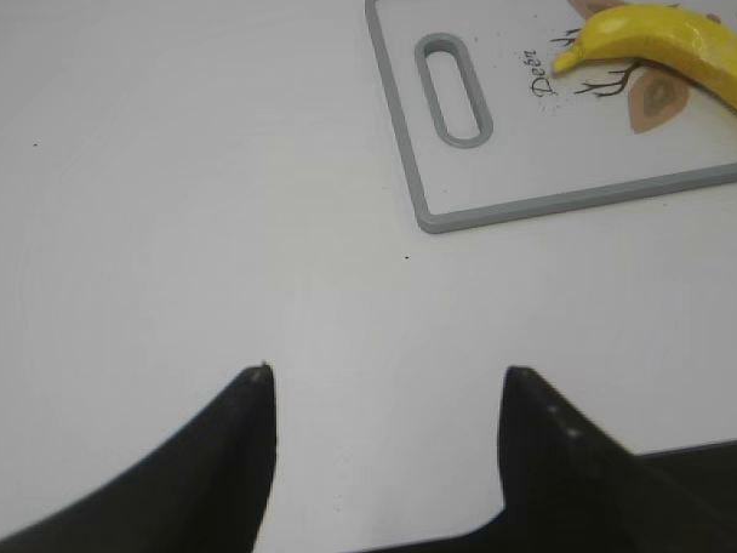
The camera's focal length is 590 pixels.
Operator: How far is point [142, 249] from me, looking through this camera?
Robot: 39.2 centimeters
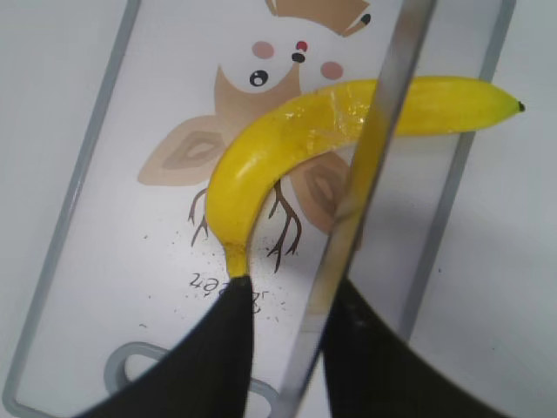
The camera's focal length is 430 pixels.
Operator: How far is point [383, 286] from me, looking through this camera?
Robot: 25.9 centimeters
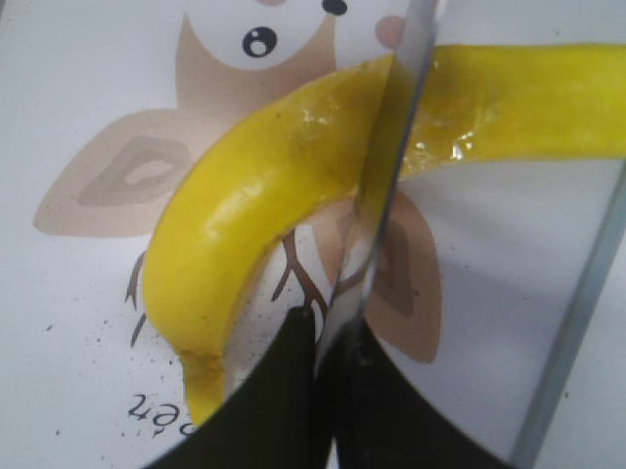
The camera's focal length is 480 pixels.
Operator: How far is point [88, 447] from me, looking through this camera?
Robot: 16.7 centimeters
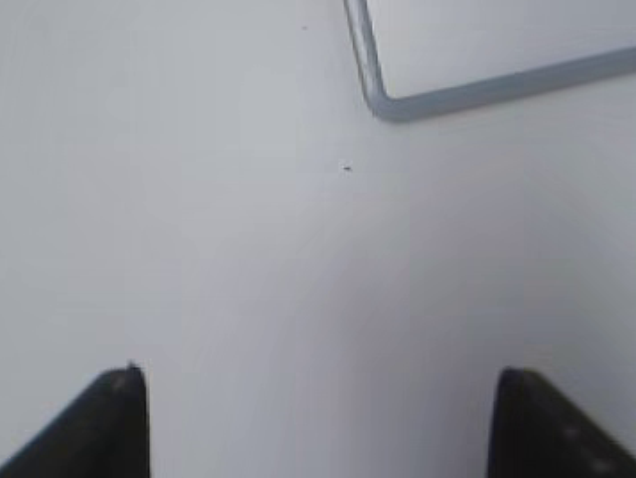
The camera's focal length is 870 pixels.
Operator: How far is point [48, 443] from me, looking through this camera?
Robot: 9.5 centimeters
